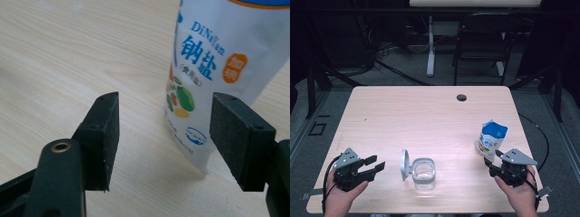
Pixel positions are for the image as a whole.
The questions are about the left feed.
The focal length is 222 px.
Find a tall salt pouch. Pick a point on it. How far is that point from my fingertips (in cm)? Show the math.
Where the fingertips would meet: pixel (163, 112), depth ≈ 11.2 cm
Tall salt pouch: pixel (231, 50), depth ≈ 10.9 cm
Forward = object depth - fingertip depth = 10.9 - 11.2 = -0.3 cm
Right of the fingertips ≈ 3.3 cm
Down from the fingertips ≈ -3.1 cm
Straight-line distance = √(forward² + right² + down²) = √((-0.3)² + 3.3² + (-3.1)²) = 4.5 cm
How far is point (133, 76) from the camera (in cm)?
26.4
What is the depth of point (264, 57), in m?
0.102
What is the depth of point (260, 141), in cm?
7.3
